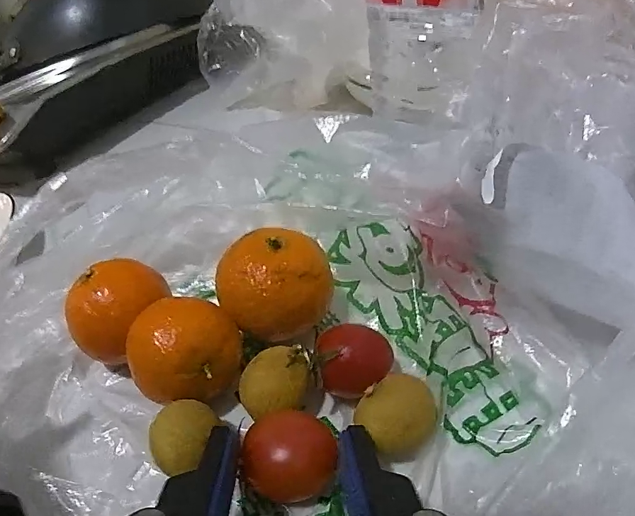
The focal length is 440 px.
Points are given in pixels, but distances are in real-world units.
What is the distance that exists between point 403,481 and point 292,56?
12.48 inches

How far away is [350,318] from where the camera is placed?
0.570 feet

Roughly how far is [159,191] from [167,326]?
0.245 feet

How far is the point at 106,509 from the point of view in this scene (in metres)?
0.12

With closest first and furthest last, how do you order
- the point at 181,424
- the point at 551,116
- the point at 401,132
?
the point at 181,424
the point at 551,116
the point at 401,132

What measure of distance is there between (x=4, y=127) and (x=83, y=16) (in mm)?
191

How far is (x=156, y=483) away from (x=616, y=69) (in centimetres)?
21.9

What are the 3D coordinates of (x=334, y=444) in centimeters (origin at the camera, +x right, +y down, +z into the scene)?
(0.6, 5.4, 11.8)

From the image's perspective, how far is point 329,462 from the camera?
0.11 metres

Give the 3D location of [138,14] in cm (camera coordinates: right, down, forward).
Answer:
(-18.9, -28.0, 40.2)

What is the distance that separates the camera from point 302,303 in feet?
0.51

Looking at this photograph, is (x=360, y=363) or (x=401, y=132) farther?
(x=401, y=132)

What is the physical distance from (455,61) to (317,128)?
0.293ft

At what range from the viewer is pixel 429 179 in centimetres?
13.9

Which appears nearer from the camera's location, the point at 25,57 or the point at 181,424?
the point at 181,424

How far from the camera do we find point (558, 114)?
0.14 meters

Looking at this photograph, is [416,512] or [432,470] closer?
[416,512]

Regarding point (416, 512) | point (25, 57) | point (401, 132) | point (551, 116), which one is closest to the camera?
point (416, 512)

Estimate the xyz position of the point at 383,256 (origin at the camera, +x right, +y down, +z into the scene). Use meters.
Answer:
(0.027, -0.001, 0.174)

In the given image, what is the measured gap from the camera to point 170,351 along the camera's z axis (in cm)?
13.1

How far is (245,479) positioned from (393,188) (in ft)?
0.35

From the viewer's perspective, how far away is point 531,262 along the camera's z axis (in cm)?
13.8

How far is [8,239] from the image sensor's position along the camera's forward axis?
0.15 metres
